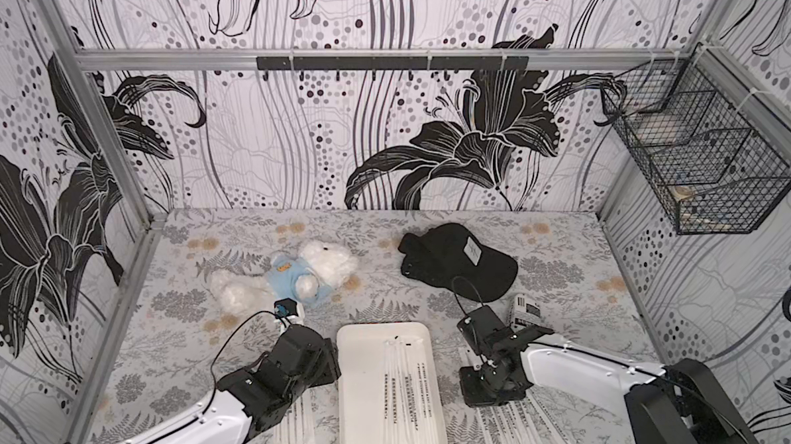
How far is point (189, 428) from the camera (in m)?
0.53
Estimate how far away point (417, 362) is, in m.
0.97
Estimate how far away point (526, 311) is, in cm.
101.6
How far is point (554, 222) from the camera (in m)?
1.23
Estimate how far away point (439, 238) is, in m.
1.10
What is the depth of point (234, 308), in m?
0.93
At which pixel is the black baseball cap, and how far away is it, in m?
(450, 257), 1.074 m
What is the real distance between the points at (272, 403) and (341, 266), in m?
0.45
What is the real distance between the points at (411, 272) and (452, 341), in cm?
19.0
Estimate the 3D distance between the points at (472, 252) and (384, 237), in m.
0.23
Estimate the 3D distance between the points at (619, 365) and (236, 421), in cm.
43.9
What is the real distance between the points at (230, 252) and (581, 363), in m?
0.83
